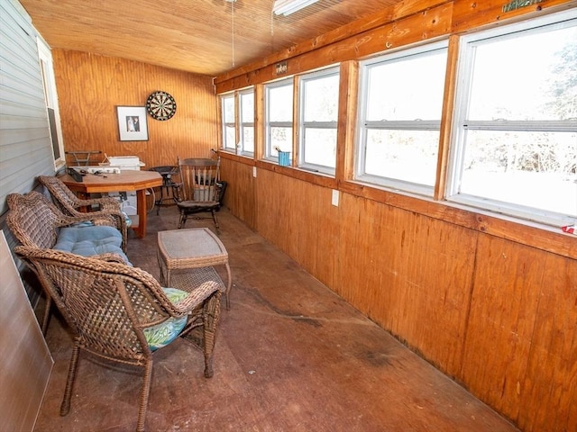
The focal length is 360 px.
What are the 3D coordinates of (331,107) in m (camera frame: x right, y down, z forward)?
(0.37, -0.94, 3.12)

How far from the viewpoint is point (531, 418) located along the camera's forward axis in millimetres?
1631

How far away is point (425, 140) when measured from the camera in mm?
2209

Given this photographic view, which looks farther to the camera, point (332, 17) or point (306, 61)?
point (306, 61)

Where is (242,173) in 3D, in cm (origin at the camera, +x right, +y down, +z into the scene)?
(-65, -60, 506)

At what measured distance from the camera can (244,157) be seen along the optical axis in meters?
4.93

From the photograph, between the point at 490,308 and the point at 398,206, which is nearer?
the point at 490,308

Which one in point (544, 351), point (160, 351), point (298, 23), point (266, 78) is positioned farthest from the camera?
point (266, 78)

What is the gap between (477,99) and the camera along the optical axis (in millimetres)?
1842

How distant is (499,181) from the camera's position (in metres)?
1.80

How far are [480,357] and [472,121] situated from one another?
1.22 meters

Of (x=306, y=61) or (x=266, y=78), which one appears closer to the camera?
(x=306, y=61)

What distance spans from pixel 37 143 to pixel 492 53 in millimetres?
3650

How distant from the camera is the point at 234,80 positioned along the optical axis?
16.9 ft

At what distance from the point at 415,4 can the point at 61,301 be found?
7.81 ft

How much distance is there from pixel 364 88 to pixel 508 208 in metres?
1.37

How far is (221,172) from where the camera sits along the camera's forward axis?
596cm

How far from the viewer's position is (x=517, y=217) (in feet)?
5.42

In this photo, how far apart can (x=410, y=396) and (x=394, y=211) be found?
1.07 metres

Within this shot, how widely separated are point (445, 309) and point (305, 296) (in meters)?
1.21

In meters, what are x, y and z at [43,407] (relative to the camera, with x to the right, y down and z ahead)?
(-1.18, 0.92, 1.73)

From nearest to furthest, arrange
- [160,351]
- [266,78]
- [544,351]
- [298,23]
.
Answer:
[544,351] < [160,351] < [298,23] < [266,78]

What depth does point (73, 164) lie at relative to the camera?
5352mm
